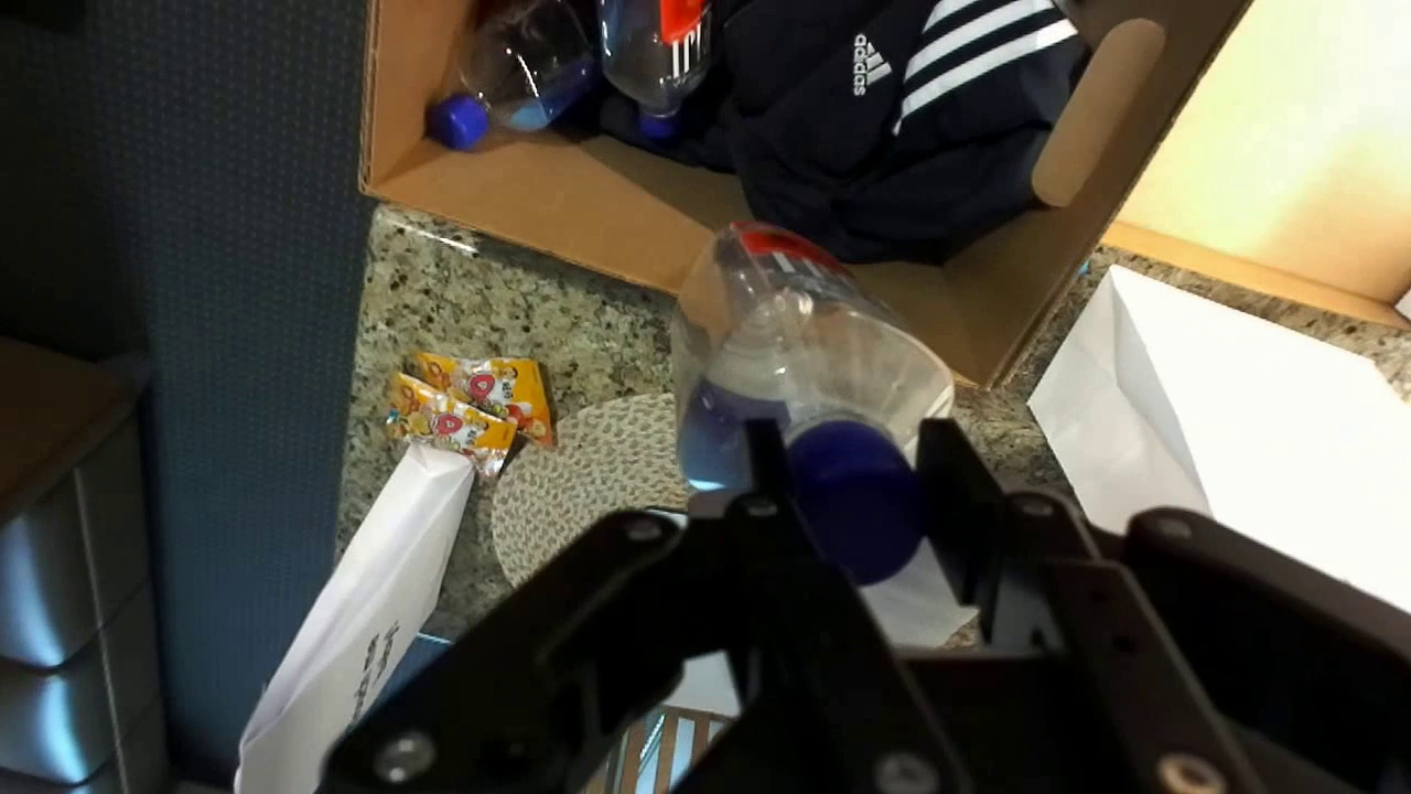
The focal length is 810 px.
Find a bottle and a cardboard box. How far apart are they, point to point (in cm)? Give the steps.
Bottle: pixel (526, 56), depth ~ 51.7 cm
Cardboard box: pixel (595, 202), depth ~ 53.0 cm
Gap in the image plane ~ 10.0 cm
Depth gap = 53.0 - 51.7 = 1.3 cm
Distance = sqrt(gap in the image plane**2 + depth gap**2) = sqrt(10.0**2 + 1.3**2) = 10.1 cm
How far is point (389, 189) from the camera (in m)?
0.452
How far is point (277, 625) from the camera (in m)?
2.551
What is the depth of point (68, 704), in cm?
208.3
